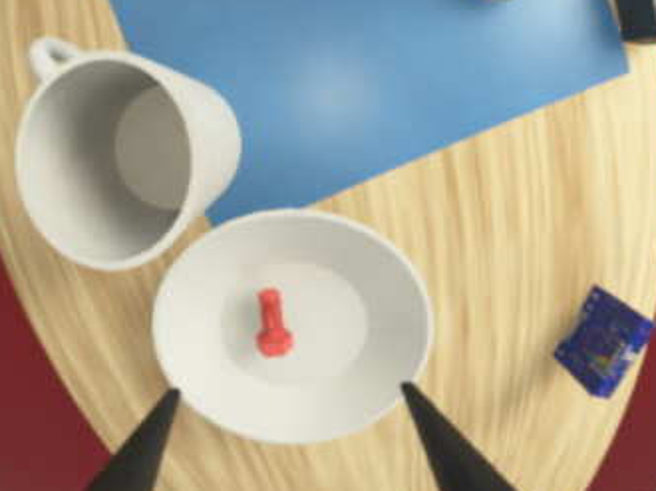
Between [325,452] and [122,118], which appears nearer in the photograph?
[122,118]

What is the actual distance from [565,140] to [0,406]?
2.007 m

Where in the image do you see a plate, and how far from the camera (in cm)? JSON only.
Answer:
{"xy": [327, 309], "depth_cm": 20.9}

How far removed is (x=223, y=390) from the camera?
0.213 meters

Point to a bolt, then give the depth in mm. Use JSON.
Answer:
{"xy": [273, 328], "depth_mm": 194}

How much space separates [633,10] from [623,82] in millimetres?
55

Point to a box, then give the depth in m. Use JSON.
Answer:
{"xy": [603, 342], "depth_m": 0.205}

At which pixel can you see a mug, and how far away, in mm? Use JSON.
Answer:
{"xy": [120, 154], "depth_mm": 169}

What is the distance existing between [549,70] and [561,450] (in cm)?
38.2

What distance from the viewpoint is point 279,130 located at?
179 millimetres

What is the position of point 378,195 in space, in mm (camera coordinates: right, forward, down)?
(28, 195, -27)

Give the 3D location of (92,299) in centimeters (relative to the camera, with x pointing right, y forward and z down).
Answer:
(-15.2, 19.9, 3.7)

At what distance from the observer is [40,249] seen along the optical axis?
0.607ft

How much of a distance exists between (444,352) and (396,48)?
19.3 cm

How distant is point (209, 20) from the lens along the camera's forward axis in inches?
6.13

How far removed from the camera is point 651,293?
24.8 cm

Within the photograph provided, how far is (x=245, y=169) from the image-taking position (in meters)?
0.184

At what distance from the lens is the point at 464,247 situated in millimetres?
210

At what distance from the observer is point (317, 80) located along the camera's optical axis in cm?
17.2
